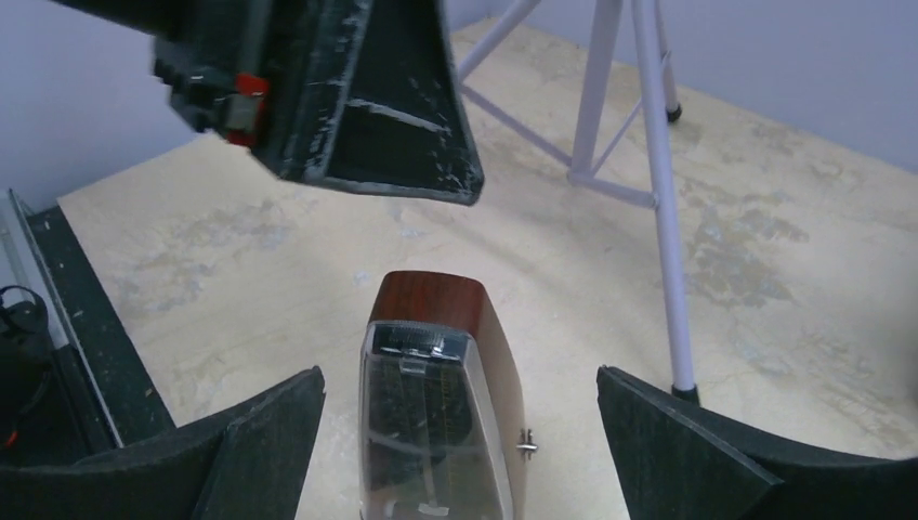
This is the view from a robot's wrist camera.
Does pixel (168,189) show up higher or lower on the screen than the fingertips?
Higher
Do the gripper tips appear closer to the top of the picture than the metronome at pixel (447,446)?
Yes
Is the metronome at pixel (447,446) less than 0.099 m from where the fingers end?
Yes
